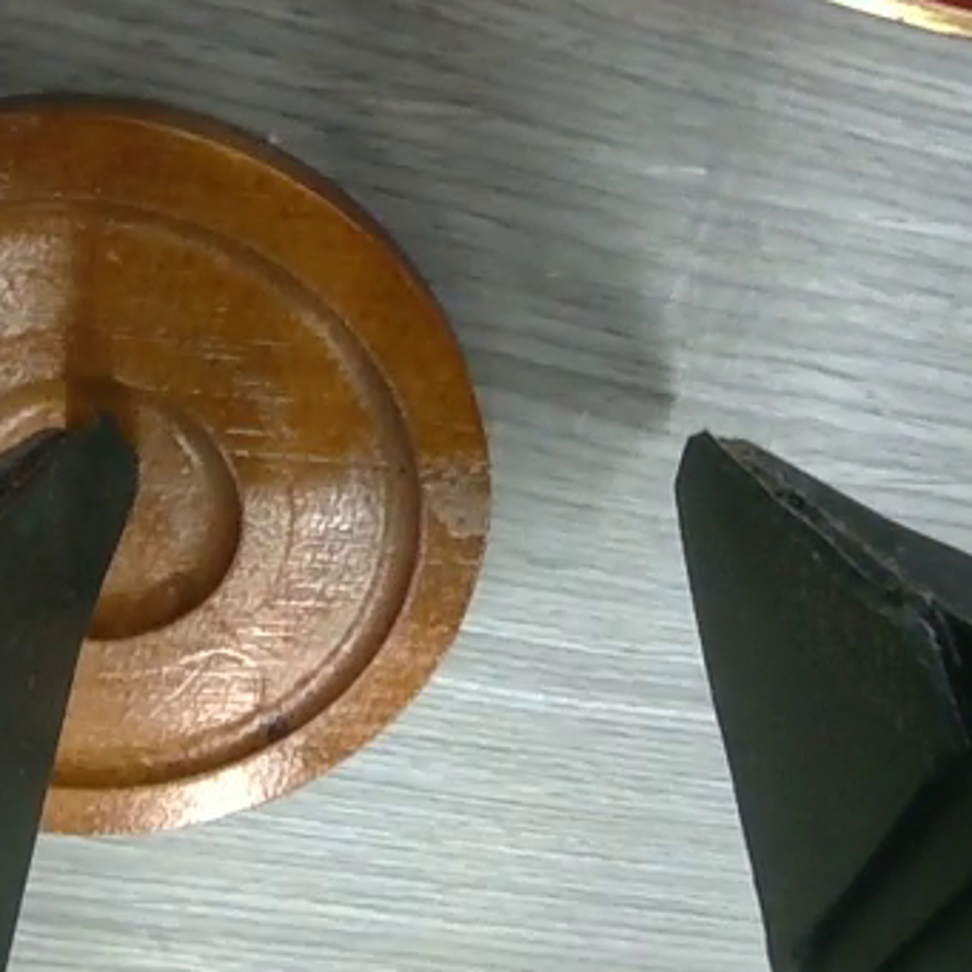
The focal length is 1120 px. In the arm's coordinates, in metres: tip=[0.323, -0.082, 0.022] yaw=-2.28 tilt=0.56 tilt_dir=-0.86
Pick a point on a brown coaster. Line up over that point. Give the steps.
Brown coaster: pixel (72, 255)
Where the gripper would land: (395, 460)
Offset right in the picture ≈ -0.040 m
Offset up in the picture ≈ 0.029 m
Picture right, in the arm's axes = (cos(yaw), sin(yaw)) = (cos(-2.28), sin(-2.28)) = (-0.651, -0.759)
Picture up, in the arm's axes = (-sin(yaw), cos(yaw)) = (0.759, -0.651)
Move = offset right × picture right + offset up × picture up = -0.040 × (-0.651, -0.759) + 0.029 × (0.759, -0.651) = (0.048, 0.011) m
New position = tip + move = (0.323, -0.082) + (0.048, 0.011) = (0.371, -0.071) m
Length of the move = √(0.048² + 0.011²) = 0.049 m
Lined up before the move (within 0.02 m)? 0.049 ≥ 0.02, so no
